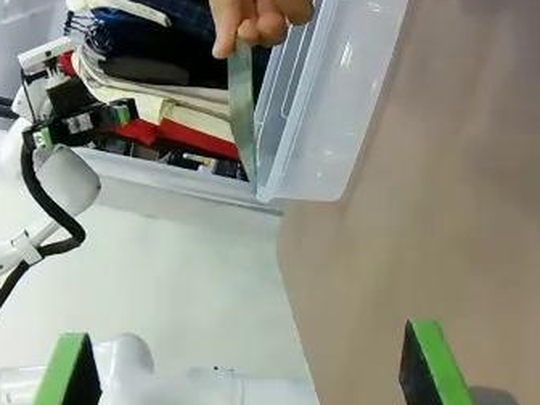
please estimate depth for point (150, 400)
85 centimeters
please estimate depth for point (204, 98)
192 centimeters
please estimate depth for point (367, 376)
55 centimeters
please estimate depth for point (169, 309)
206 centimeters
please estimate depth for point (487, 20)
46 centimeters
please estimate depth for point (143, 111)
187 centimeters
